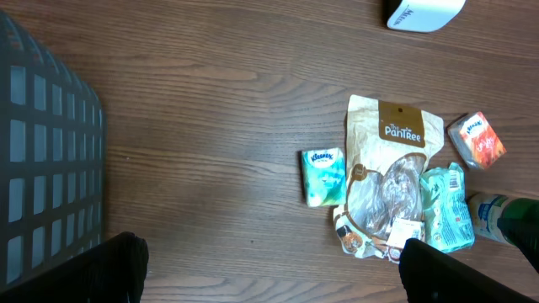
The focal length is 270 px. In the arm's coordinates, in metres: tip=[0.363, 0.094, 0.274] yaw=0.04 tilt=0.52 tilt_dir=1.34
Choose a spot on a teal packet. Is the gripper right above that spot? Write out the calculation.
Teal packet: at (450, 236)
Spot straight below the gripper: (238, 185)
Offset right in the image ≈ 0.299 m
Offset up in the image ≈ -0.069 m
Image right, in the arm's axes = (cos(yaw), sin(yaw)) = (cos(0.04), sin(0.04)) = (0.999, 0.040)
Image up, in the arm's axes = (-sin(yaw), cos(yaw)) = (-0.040, 0.999)
Move = offset right × image right + offset up × image up = 0.299 × (0.999, 0.040) + (-0.069) × (-0.040, 0.999) = (0.301, -0.057) m
Goal = tip + move = (0.363, 0.094) + (0.301, -0.057) = (0.664, 0.037) m
Length of the move = √(0.301² + (-0.057)²) = 0.306 m
Lined up (within 0.02 m)? 0.306 ≥ 0.02, so no
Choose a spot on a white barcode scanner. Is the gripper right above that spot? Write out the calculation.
White barcode scanner: at (422, 16)
Spot straight below the gripper: (238, 185)
Offset right in the image ≈ 0.250 m
Offset up in the image ≈ 0.241 m
Image right, in the arm's axes = (cos(yaw), sin(yaw)) = (cos(0.04), sin(0.04)) = (0.999, 0.040)
Image up, in the arm's axes = (-sin(yaw), cos(yaw)) = (-0.040, 0.999)
Move = offset right × image right + offset up × image up = 0.250 × (0.999, 0.040) + 0.241 × (-0.040, 0.999) = (0.240, 0.251) m
Goal = tip + move = (0.363, 0.094) + (0.240, 0.251) = (0.603, 0.345) m
Length of the move = √(0.240² + 0.251²) = 0.347 m
Lined up (within 0.02 m)? 0.347 ≥ 0.02, so no
